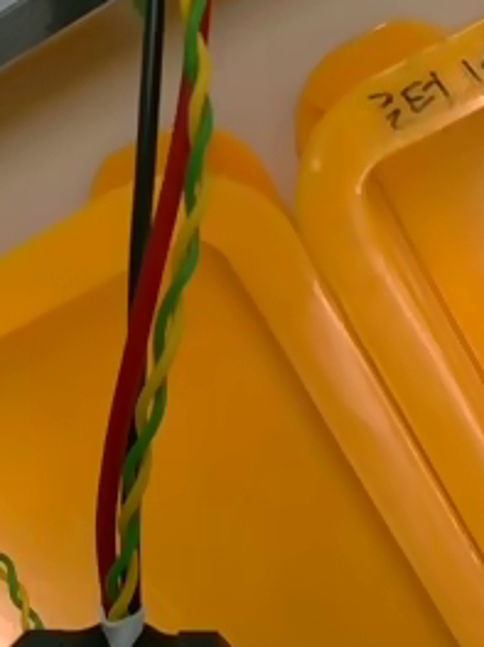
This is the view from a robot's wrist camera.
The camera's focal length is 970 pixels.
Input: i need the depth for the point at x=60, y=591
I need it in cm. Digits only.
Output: 32.2
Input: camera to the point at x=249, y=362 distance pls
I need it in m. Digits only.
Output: 0.287
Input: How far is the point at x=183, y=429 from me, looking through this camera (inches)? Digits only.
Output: 11.6
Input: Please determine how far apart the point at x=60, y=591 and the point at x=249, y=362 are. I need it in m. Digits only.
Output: 0.102
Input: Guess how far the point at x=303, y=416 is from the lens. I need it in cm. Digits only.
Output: 29.6
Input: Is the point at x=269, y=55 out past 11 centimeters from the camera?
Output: yes
